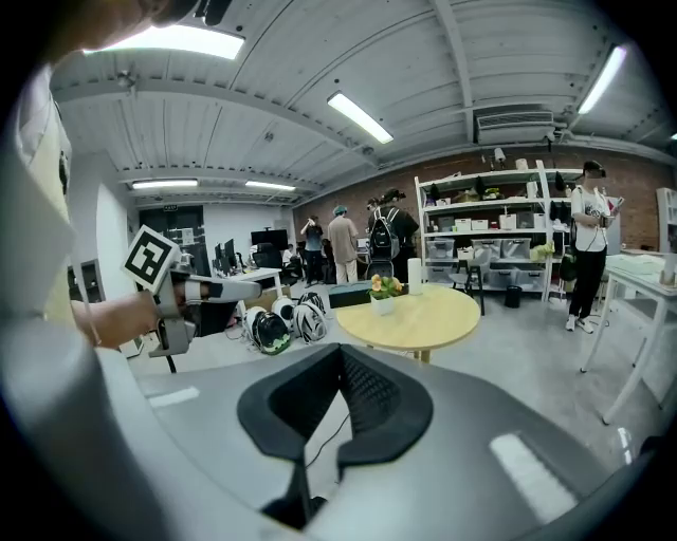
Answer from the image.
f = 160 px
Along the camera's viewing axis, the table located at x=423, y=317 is 0.52 meters out.
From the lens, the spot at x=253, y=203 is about 4.55 meters away.
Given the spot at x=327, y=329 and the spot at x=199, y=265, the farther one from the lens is the spot at x=199, y=265.
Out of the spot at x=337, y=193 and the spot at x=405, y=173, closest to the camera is the spot at x=405, y=173.
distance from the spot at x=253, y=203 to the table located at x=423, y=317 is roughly 5.58 meters
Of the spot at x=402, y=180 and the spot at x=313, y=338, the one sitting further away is the spot at x=402, y=180.
